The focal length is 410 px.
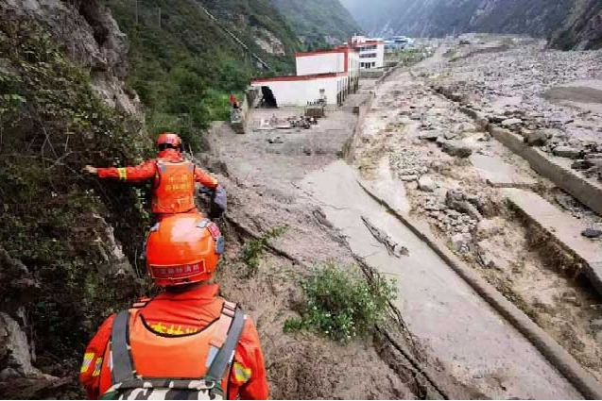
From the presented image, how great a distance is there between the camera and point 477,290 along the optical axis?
7.78 meters

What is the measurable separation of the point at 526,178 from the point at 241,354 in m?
14.4

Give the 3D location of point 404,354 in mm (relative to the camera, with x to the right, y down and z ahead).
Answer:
(1271, 1901, 5086)

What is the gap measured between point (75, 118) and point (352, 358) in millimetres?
3690

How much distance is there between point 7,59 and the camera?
364cm

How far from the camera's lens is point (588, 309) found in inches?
320

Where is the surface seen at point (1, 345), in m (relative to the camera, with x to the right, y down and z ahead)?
(-1.86, 0.90, 2.56)

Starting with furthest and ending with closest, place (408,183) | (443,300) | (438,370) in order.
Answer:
(408,183) → (443,300) → (438,370)

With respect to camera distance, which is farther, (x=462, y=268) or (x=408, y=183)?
(x=408, y=183)

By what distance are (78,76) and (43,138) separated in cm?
101

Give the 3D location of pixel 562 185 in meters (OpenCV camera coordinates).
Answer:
(8.16, -0.47, 12.85)

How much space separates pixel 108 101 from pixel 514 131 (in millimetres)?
16459

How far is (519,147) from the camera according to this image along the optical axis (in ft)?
52.0

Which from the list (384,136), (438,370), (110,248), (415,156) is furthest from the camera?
(384,136)

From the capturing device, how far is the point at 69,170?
3703mm

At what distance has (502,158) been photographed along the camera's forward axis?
15.8 meters

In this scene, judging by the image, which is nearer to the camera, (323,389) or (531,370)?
(323,389)

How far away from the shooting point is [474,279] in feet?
26.1

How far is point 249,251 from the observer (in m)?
5.93

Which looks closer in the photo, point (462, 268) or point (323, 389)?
point (323, 389)

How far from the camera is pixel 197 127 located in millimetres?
12070

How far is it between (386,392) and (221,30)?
1385 inches

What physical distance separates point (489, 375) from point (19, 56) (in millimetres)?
6651
